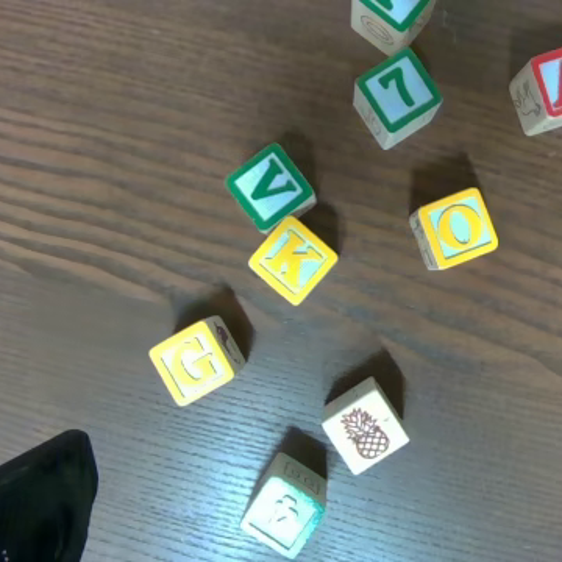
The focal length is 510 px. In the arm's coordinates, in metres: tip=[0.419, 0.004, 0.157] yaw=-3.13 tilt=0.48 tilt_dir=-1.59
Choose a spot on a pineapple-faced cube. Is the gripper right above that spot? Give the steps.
Pineapple-faced cube: pixel (364, 428)
Going straight down, the gripper lands at: (328, 354)
Offset right in the picture ≈ 0.016 m
Offset up in the picture ≈ -0.030 m
Picture right, in the arm's axes = (cos(yaw), sin(yaw)) = (cos(-3.13), sin(-3.13)) = (-1.000, -0.012)
Picture up, in the arm's axes = (-sin(yaw), cos(yaw)) = (0.012, -1.000)
Move = offset right · picture right + offset up · picture up = 0.016 · (-1.000, -0.012) + (-0.030) · (0.012, -1.000) = (-0.016, 0.030) m
Goal = tip + move = (0.419, 0.004) + (-0.016, 0.030) = (0.403, 0.034) m
Length of the move = √((-0.016)² + 0.030²) = 0.034 m
Lined up (within 0.02 m)? 0.034 ≥ 0.02, so no
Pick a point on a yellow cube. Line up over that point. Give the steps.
Yellow cube: pixel (294, 258)
Going straight down, the gripper lands at: (328, 354)
Offset right in the picture ≈ -0.015 m
Offset up in the picture ≈ 0.046 m
Picture right, in the arm's axes = (cos(yaw), sin(yaw)) = (cos(-3.13), sin(-3.13)) = (-1.000, -0.012)
Picture up, in the arm's axes = (-sin(yaw), cos(yaw)) = (0.012, -1.000)
Move = offset right · picture right + offset up · picture up = -0.015 · (-1.000, -0.012) + 0.046 · (0.012, -1.000) = (0.016, -0.046) m
Goal = tip + move = (0.419, 0.004) + (0.016, -0.046) = (0.435, -0.042) m
Length of the move = √(0.016² + (-0.046)²) = 0.049 m
Lined up to begin with (within 0.02 m)? 0.049 ≥ 0.02, so no
